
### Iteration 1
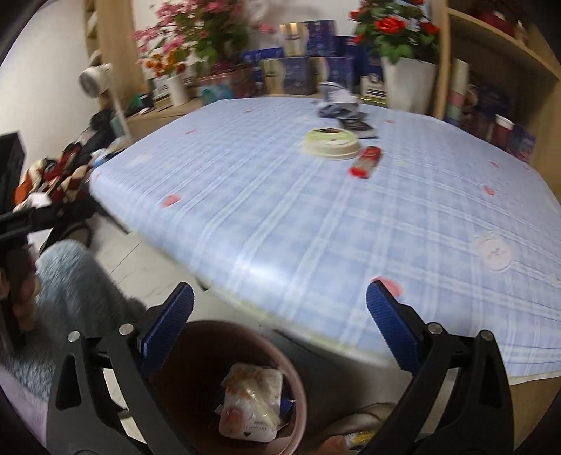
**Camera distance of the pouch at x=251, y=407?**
approximately 0.291m

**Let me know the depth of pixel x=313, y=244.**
approximately 0.182m

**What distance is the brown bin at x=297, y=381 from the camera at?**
approximately 0.217m

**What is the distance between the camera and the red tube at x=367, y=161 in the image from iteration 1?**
approximately 0.258m


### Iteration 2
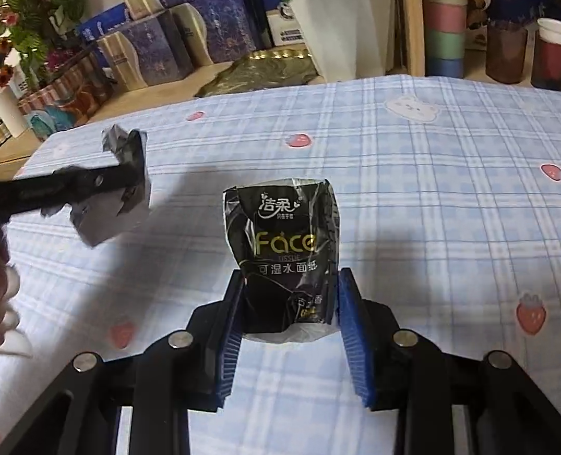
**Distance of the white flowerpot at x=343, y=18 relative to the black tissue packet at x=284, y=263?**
approximately 0.377m

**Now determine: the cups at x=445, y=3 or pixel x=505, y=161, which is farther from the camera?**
the cups at x=445, y=3

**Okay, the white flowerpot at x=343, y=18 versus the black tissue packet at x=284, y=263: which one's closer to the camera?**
the black tissue packet

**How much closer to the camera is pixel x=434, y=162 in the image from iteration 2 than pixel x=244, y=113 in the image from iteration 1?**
0.235m

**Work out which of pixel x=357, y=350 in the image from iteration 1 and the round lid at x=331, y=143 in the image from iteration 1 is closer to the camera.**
pixel x=357, y=350 in the image from iteration 1

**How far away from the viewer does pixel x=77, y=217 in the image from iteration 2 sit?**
approximately 0.216m

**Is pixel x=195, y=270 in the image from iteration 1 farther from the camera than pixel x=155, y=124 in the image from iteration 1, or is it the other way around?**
pixel x=155, y=124 in the image from iteration 1

